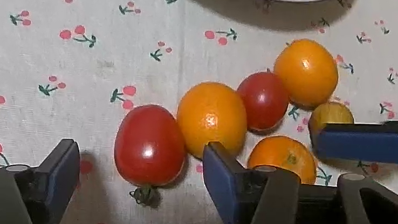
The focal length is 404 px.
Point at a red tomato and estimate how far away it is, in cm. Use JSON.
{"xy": [149, 145], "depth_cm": 16.3}
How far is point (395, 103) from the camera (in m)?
0.224
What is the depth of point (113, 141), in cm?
18.7
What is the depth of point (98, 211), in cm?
17.0
